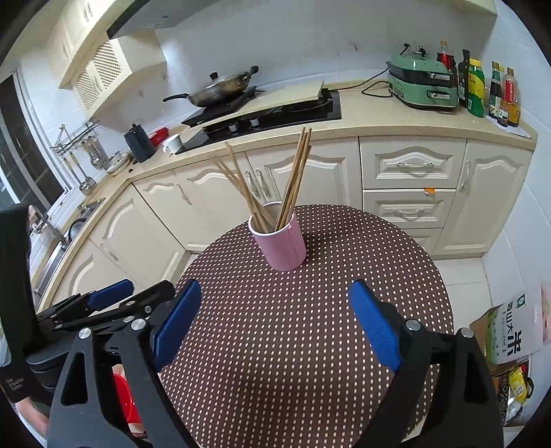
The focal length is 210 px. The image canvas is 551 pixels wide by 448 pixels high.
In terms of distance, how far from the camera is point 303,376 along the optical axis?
0.820 feet

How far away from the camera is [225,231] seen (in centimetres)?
114.7

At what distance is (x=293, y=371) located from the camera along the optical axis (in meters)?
0.260

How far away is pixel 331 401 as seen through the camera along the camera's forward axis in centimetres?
21.1

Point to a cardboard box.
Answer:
(509, 331)

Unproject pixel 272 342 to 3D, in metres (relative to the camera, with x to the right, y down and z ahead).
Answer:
(-0.005, 0.188, 0.303)

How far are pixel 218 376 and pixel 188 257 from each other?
132.8 cm

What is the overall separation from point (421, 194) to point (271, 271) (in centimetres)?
64.0

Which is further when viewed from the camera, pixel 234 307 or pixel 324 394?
pixel 234 307

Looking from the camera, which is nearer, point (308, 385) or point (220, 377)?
point (308, 385)

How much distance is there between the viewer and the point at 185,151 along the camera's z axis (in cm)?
85.6

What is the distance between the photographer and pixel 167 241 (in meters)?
1.298

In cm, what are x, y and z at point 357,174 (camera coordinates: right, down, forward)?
(28.7, -17.3, 68.2)

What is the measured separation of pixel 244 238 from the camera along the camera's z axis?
1.600ft

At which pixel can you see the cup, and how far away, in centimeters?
[280,244], 34.1 centimeters

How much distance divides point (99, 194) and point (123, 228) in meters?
0.420

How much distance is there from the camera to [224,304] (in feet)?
1.238

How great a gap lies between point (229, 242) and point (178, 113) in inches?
49.10
